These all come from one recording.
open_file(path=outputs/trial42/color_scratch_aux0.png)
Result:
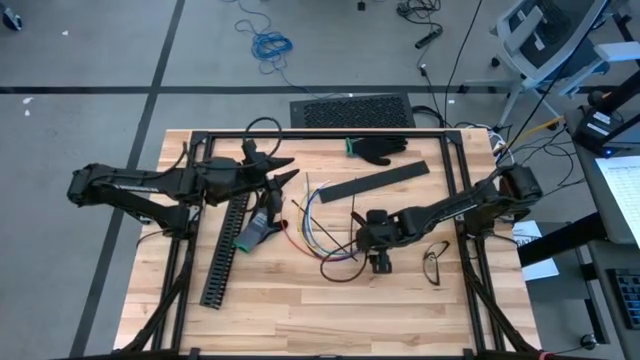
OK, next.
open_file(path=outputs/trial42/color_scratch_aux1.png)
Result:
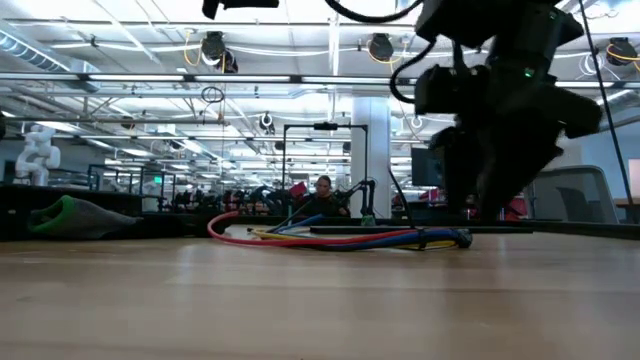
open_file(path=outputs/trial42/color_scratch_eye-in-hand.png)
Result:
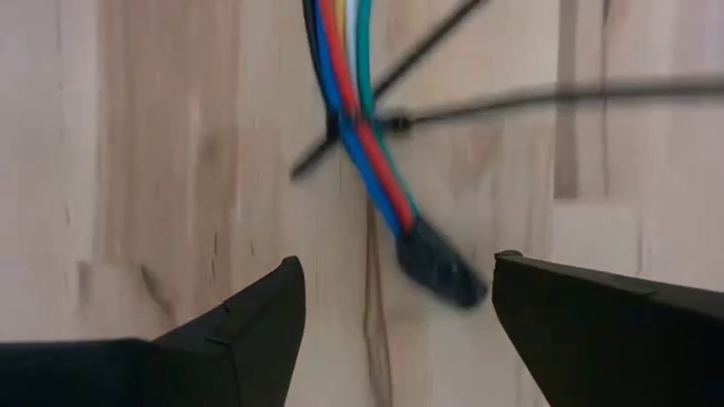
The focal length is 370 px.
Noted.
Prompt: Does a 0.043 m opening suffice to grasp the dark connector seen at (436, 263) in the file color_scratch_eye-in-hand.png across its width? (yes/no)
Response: yes

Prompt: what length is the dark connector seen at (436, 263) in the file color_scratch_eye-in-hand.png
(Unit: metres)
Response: 0.039 m

